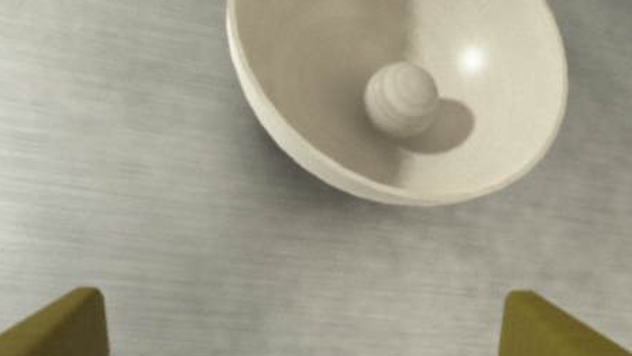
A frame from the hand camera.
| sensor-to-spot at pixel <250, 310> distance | 245 mm |
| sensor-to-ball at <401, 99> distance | 258 mm |
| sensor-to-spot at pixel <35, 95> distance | 249 mm |
